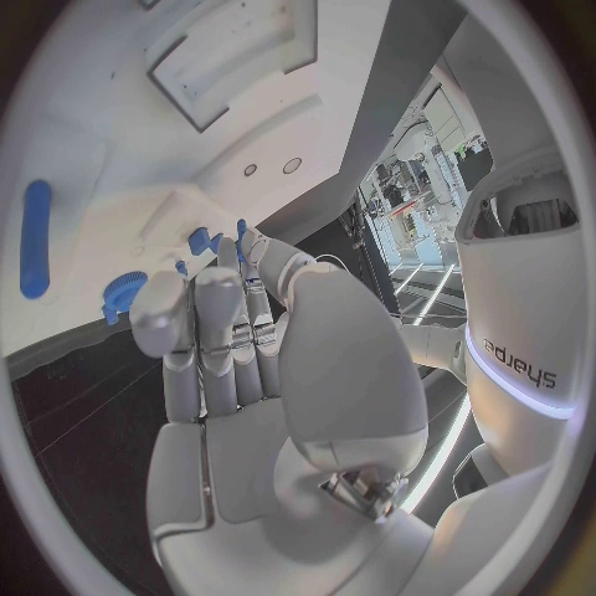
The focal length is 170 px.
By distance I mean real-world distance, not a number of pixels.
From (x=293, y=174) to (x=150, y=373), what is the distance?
92.4 cm

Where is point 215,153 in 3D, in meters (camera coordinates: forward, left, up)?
(0.096, 0.055, 0.083)

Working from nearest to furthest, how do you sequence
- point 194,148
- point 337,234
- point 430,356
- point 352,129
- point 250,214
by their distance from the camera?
point 194,148
point 352,129
point 250,214
point 430,356
point 337,234

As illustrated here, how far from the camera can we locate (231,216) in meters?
0.188

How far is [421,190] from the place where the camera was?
7.291ft

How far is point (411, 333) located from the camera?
0.418 metres

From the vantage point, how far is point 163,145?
6.6 centimetres

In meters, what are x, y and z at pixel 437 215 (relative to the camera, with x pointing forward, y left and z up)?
(2.231, -2.653, 1.202)

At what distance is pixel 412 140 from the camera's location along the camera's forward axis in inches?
60.19

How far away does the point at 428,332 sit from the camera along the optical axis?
0.379 meters

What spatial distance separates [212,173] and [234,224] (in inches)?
3.86

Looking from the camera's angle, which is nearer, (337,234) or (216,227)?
(216,227)

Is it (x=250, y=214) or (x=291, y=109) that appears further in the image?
(x=250, y=214)

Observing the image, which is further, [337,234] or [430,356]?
[337,234]

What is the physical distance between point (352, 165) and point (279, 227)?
18.1 centimetres

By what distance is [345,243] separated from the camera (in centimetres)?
69.6

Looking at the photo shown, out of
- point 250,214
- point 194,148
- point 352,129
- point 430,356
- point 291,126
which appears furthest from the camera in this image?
point 430,356

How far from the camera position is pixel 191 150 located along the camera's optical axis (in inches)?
3.26

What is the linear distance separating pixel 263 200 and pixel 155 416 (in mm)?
870

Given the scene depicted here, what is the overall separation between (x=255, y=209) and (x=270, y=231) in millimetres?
128

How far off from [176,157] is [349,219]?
751mm

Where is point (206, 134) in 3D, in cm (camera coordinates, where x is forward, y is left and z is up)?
(7.9, 5.4, 8.3)

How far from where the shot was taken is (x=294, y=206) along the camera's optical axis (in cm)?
29.3
